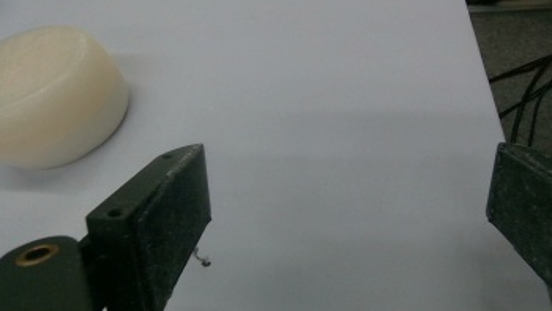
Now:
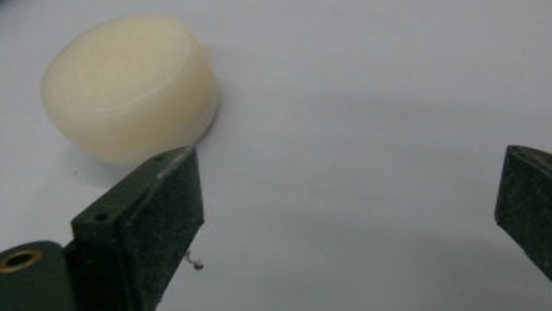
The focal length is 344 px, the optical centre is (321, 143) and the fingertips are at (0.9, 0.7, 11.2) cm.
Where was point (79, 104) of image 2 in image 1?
out of view
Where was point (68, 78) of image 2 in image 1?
out of view
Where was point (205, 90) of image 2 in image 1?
[104, 92]
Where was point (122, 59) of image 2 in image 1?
[18, 65]
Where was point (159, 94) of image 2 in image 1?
[49, 95]
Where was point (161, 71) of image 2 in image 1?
[53, 74]
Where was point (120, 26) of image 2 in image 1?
[24, 36]
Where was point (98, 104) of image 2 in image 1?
out of view
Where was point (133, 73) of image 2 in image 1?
[26, 77]
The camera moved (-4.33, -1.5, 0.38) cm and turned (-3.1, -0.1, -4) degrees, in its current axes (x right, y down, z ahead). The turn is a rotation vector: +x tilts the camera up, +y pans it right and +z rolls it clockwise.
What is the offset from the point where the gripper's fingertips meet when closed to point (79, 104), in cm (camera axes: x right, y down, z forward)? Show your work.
Same point in image 1: out of view, so can't triangulate
Estimated depth: about 12.4 cm
Right of the camera = (x - centre x) * depth / focal length = (79 - 321) * 12.4 / 344 = -8.7 cm
Down from the camera = (y - centre y) * depth / focal length = (104 - 143) * 12.4 / 344 = -1.4 cm
From the fingertips = (right, down, depth) - fingertips = (-8.7, -1.4, 12.4) - (0.9, 0.7, 11.2) = (-9.6, -2.1, 1.2) cm
Would closing now pinch that exact spot? no
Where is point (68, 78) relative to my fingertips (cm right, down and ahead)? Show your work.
Same point in image 1: out of view, so can't triangulate
Estimated depth: about 13.1 cm
Right of the camera = (x - centre x) * depth / focal length = (68 - 321) * 13.1 / 344 = -9.6 cm
Down from the camera = (y - centre y) * depth / focal length = (78 - 143) * 13.1 / 344 = -2.5 cm
From the fingertips = (right, down, depth) - fingertips = (-9.6, -2.5, 13.1) - (0.9, 0.7, 11.2) = (-10.5, -3.2, 1.9) cm
Would closing now pinch that exact spot? no
